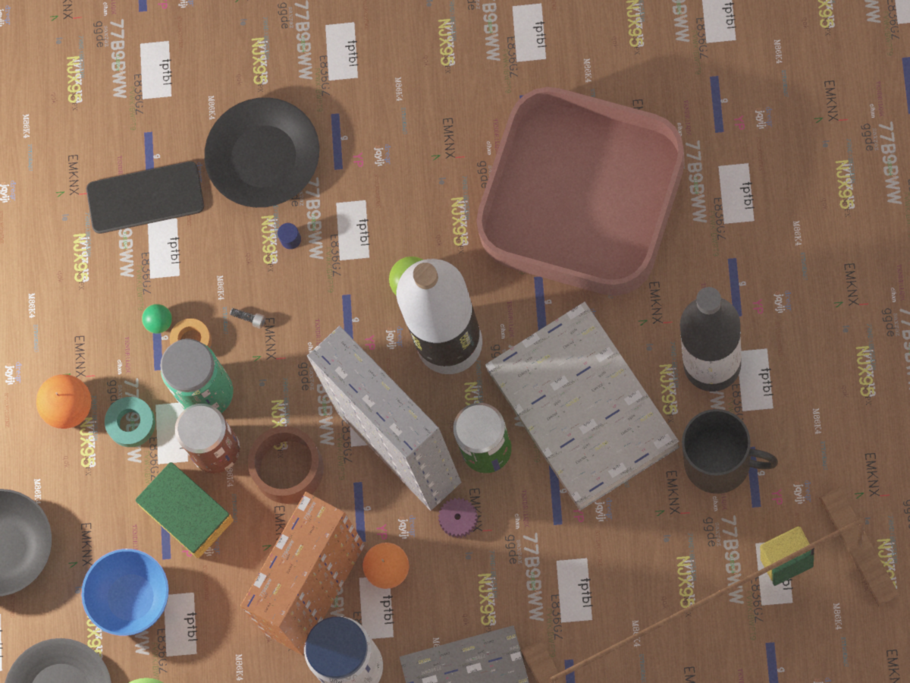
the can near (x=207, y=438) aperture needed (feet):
0.2
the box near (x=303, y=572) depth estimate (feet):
12.4
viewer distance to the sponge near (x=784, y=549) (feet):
12.5
